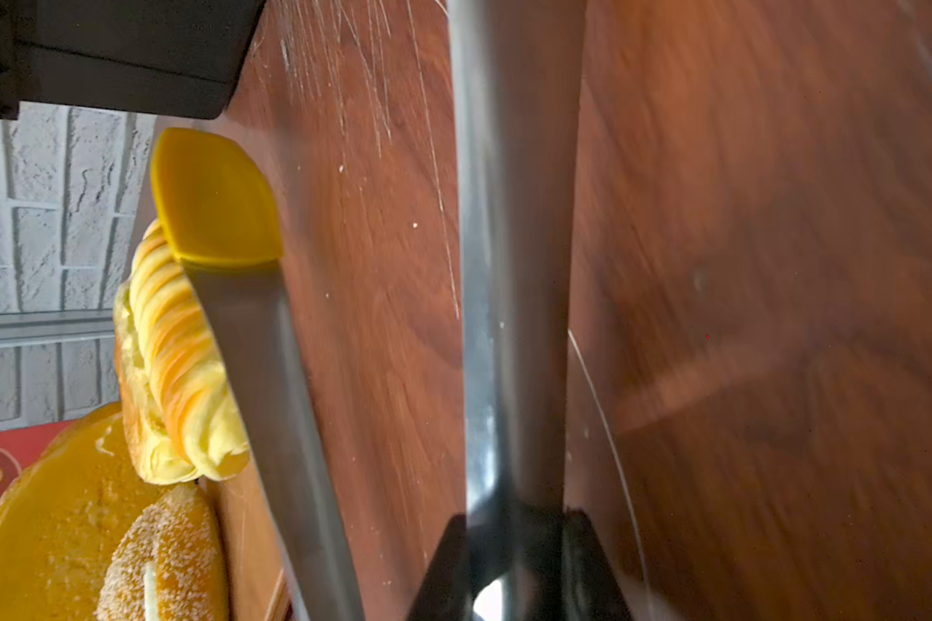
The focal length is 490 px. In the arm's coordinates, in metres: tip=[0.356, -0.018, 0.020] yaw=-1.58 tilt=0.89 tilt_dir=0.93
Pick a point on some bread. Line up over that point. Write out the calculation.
Bread: at (164, 614)
Where the gripper would land: (556, 529)
Gap right in the picture: about -0.240 m
Gap up in the picture: about -0.114 m
Picture right, in the arm's axes = (cos(yaw), sin(yaw)) = (cos(-1.58), sin(-1.58)) = (-0.009, -1.000)
Picture up, in the arm's axes = (-sin(yaw), cos(yaw)) = (1.000, -0.009)
Move = gap right * picture right + gap up * picture up = -0.240 * (-0.009, -1.000) + (-0.114) * (1.000, -0.009) = (-0.112, 0.241) m
Target = tip + move = (0.356, -0.018) + (-0.112, 0.241) = (0.244, 0.223) m
Distance to move = sqrt((-0.112)^2 + 0.241^2) = 0.266 m
Lined up before the move (within 0.02 m)? 0.266 >= 0.02, so no
